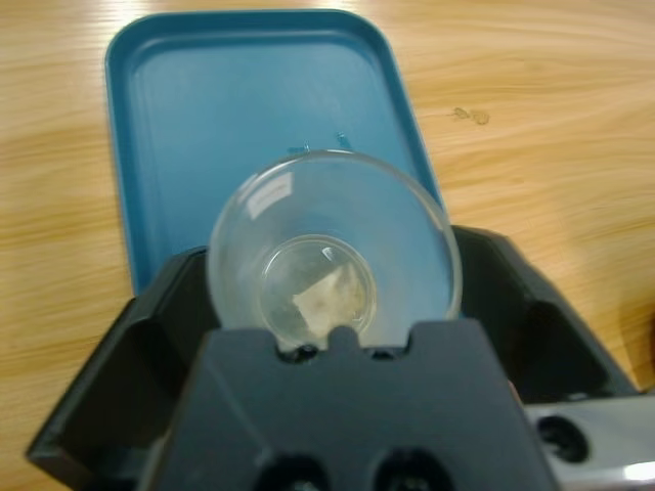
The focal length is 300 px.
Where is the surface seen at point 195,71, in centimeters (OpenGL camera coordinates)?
(-8.3, 11.6, -18.1)

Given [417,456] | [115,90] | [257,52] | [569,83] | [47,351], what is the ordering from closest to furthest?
[417,456], [47,351], [115,90], [257,52], [569,83]

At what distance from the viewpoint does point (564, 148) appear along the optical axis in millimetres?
231

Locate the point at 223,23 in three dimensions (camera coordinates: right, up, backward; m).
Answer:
(-0.068, 0.149, -0.185)

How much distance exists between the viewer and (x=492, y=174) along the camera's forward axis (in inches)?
8.34

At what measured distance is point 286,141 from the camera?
182 mm

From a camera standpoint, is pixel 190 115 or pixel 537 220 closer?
pixel 190 115

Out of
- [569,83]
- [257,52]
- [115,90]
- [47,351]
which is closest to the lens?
[47,351]

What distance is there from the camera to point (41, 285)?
0.143 meters

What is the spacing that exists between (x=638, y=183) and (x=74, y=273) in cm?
39.0

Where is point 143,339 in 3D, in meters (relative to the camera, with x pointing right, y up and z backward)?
(-0.047, -0.018, -0.075)

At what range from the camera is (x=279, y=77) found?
0.192m

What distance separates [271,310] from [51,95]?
0.183 meters

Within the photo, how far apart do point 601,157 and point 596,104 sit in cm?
5.2

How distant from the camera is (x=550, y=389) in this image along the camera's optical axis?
72 mm

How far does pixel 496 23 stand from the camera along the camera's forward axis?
248 millimetres

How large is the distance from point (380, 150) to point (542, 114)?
0.480 feet

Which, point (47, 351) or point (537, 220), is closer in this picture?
point (47, 351)

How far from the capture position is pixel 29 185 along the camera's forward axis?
151 mm

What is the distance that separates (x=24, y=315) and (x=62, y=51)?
6.00 inches

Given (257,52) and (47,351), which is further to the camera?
(257,52)

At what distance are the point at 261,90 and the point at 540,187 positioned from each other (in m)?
0.202

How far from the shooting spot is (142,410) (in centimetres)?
7.4
